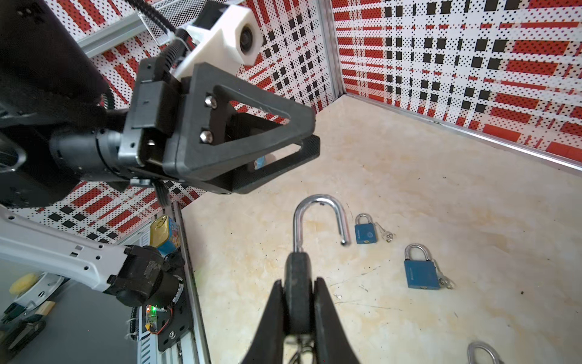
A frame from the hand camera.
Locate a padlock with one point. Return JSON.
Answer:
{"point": [297, 268]}
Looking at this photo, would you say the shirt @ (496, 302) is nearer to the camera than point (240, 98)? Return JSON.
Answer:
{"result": null}
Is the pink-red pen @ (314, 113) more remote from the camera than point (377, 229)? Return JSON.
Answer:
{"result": null}
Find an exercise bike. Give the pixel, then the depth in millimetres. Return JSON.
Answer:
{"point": null, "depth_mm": null}
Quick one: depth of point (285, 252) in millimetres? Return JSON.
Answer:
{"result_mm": 452}
